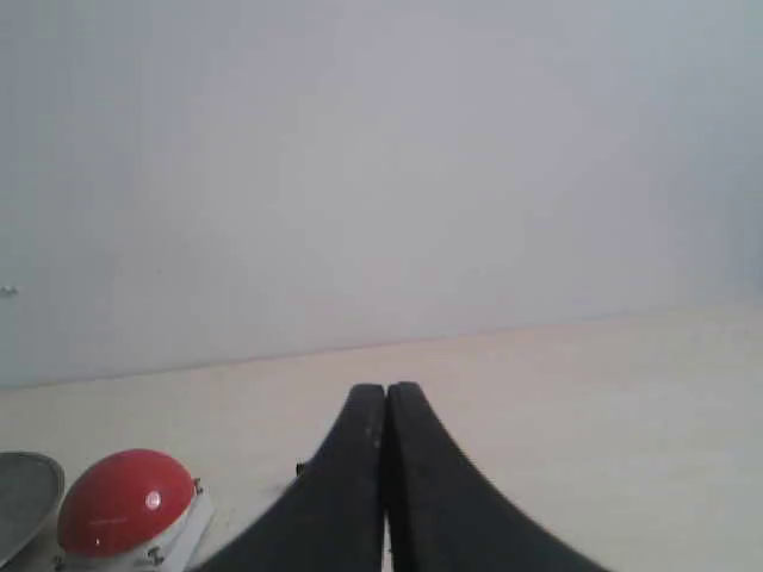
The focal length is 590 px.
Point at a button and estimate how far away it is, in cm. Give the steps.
Pixel: (125, 504)
Edges: (60, 510), (212, 510)
Apparent span = 212 - 60 = 152 px
Real span ~ 10.4 cm
Depth = focal length * real span / apparent span = 590 * 10.4 / 152 = 40.4 cm
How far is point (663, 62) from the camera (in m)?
0.608
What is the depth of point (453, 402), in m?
0.576
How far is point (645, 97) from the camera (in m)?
0.620
